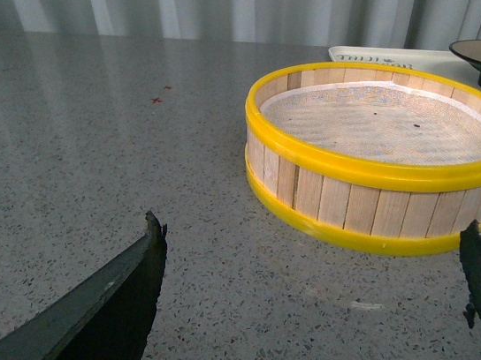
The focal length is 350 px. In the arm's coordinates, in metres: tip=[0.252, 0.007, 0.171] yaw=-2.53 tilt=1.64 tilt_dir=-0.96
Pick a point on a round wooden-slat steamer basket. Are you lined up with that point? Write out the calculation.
Round wooden-slat steamer basket: pixel (355, 202)
Going straight down, the gripper lands: below the image
Error right in the image ~ 0.040 m
Error up in the image ~ 0.103 m
Image right, in the arm's axes = (cos(yaw), sin(yaw)) = (cos(-2.53), sin(-2.53)) = (-0.819, -0.574)
Image up, in the arm's axes = (-sin(yaw), cos(yaw)) = (0.574, -0.819)
Move = error right * image right + error up * image up = 0.040 * (-0.819, -0.574) + 0.103 * (0.574, -0.819) = (0.026, -0.107) m
New position = tip + move = (0.252, 0.007) + (0.026, -0.107) = (0.278, -0.100) m
Distance to move = sqrt(0.026**2 + (-0.107)**2) = 0.110 m
Lined up (within 0.02 m)? 0.110 >= 0.02, so no
